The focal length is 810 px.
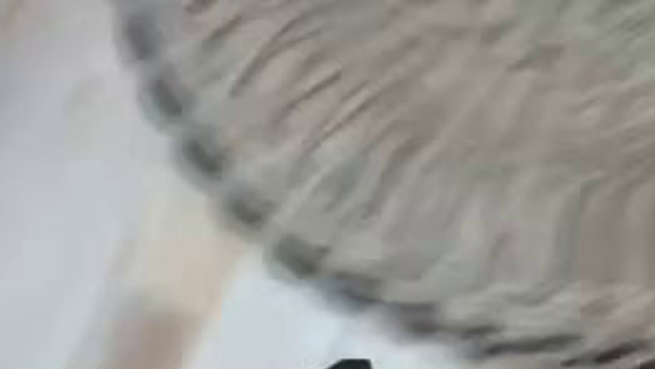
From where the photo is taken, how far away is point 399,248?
271mm

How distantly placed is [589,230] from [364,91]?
0.297 feet

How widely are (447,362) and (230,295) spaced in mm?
80

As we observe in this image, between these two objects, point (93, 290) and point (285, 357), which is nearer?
point (285, 357)

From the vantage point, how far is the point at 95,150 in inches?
12.44

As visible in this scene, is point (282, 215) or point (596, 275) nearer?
point (596, 275)

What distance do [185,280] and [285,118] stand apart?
0.067m

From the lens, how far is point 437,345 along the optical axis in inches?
10.36

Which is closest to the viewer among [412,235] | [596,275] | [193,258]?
[596,275]

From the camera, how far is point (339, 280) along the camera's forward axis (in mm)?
275

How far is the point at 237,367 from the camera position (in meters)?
0.284

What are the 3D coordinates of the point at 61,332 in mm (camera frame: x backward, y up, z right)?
(-307, -54, -95)

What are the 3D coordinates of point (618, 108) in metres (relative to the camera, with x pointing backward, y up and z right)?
(-0.257, 0.025, 0.095)

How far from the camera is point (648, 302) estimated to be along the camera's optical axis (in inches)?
9.54

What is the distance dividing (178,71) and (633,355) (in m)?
0.187

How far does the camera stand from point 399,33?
0.284m

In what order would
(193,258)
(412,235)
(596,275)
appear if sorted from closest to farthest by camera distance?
(596,275)
(412,235)
(193,258)

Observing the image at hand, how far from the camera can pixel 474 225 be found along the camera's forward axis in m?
0.265

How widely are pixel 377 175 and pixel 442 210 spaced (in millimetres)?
26

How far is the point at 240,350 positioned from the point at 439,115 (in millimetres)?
106

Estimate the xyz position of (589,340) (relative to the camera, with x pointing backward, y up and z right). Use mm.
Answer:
(-247, -50, 83)

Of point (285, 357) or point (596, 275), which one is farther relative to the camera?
point (285, 357)

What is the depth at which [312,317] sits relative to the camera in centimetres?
27.9
